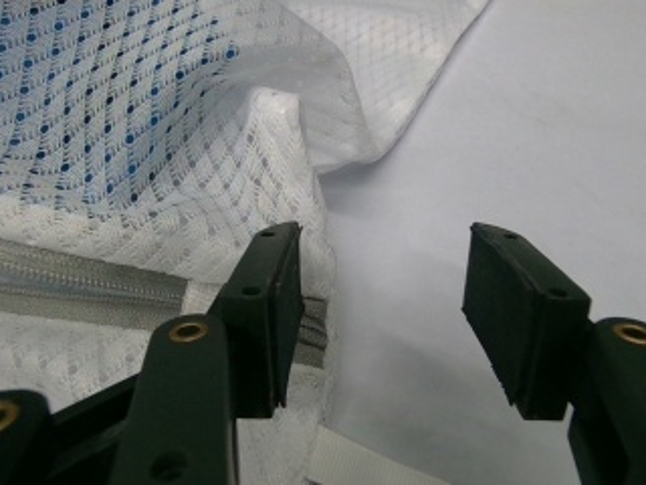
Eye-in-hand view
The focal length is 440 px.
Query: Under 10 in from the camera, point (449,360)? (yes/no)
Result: Yes.
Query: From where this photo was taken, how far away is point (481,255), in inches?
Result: 3.5 in.
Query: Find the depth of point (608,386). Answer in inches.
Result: 2.3 in.
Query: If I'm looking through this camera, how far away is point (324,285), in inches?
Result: 4.3 in.
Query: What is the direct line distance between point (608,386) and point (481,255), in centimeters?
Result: 3.6 cm.
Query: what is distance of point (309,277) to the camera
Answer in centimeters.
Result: 10.6 cm.
